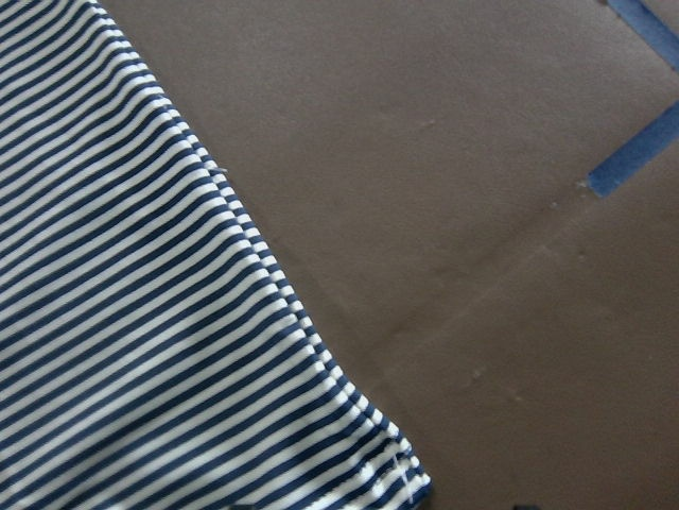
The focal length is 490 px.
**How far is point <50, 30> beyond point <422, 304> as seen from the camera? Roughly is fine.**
Measured from the camera, point <50, 30> sits behind point <422, 304> by 30 mm.

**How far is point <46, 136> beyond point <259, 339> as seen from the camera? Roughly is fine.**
Measured from the camera, point <46, 136> sits behind point <259, 339> by 26 mm.

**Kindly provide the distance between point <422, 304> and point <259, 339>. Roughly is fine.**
Taking depth into account, point <422, 304> and point <259, 339> are 58 mm apart.

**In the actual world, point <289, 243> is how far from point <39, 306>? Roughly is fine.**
The distance separating point <289, 243> and point <39, 306> is roughly 92 mm.

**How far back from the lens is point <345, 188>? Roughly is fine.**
From the look of it, point <345, 188> is 181 mm from the camera.

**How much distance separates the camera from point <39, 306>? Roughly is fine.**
The z-distance from the camera to point <39, 306> is 176 mm.

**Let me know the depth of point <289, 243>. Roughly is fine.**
Point <289, 243> lies at roughly 179 mm from the camera.

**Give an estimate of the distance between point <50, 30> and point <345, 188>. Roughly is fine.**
distance from point <50, 30> to point <345, 188> is roughly 141 mm

